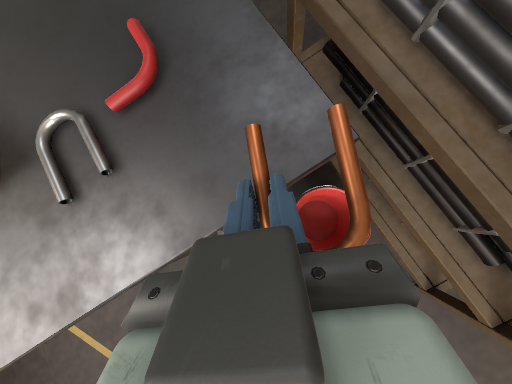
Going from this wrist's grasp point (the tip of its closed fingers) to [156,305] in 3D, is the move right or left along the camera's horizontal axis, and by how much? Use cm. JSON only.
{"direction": "left", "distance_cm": 4.1}

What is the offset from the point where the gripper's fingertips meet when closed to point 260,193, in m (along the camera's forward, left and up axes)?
(-0.004, 0.002, -0.003)

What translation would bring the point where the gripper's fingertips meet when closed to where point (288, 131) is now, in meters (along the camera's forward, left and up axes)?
(0.108, -0.040, 0.084)

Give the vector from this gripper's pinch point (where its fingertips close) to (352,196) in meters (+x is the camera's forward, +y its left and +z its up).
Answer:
(-0.013, -0.068, -0.005)

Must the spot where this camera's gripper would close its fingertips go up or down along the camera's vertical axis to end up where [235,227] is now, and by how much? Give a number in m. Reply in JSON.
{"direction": "down", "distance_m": 0.021}

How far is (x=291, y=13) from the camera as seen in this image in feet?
1.695

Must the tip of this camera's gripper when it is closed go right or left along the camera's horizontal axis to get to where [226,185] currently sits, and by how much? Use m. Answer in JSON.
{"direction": "left", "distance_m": 0.049}

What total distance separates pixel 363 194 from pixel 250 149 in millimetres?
96

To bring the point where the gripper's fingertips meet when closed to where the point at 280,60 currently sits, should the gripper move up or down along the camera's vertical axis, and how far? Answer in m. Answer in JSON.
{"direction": "up", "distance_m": 0.193}

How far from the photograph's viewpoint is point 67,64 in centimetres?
34.1

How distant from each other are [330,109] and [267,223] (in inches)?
4.20

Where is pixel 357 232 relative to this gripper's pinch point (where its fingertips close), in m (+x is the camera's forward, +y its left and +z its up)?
(-0.018, -0.070, -0.032)

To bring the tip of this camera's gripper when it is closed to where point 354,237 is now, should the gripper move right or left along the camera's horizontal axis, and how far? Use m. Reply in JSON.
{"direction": "right", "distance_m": 0.067}

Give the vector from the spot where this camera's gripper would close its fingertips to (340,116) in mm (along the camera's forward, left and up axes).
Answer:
(-8, -61, 59)

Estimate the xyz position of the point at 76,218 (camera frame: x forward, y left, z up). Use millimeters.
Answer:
(306, 291, -43)

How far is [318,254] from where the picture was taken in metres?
0.069

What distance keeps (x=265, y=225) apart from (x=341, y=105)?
0.374ft

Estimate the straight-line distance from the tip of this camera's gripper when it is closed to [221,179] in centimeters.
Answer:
13.0

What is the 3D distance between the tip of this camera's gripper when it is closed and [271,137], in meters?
0.135

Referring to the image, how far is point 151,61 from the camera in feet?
0.955
